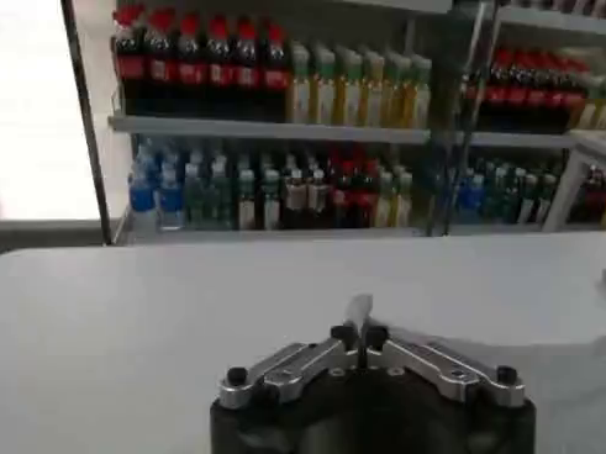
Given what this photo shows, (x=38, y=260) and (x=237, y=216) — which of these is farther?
(x=237, y=216)

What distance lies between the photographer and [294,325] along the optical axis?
334 millimetres

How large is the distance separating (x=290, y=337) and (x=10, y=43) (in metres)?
1.73

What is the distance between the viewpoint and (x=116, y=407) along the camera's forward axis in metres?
0.26

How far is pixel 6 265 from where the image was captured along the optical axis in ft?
1.25

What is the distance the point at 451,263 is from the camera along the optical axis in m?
0.43

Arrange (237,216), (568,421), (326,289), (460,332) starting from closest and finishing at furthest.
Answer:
(568,421) → (460,332) → (326,289) → (237,216)

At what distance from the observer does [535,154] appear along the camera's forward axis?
1.53 m

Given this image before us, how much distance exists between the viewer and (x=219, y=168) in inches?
46.04

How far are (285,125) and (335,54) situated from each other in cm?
25.6

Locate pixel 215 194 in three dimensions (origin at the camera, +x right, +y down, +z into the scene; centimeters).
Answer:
(-24.8, -9.3, 119.4)

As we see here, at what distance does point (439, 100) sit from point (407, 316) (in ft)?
3.24

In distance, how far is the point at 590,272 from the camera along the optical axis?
1.419 feet

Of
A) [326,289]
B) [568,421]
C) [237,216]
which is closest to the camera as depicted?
[568,421]

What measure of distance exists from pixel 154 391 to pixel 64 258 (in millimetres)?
195

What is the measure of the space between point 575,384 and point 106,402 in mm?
330

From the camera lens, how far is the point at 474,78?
1061 millimetres

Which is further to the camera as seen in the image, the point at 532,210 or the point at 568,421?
the point at 532,210

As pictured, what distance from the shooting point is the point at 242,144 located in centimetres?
136.6

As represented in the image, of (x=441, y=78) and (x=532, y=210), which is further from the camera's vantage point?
(x=532, y=210)

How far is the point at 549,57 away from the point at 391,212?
756 millimetres

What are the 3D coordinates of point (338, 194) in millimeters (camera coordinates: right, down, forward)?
(113, -100, 1254)

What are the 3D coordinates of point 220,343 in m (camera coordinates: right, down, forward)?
(-0.062, 0.088, 0.312)
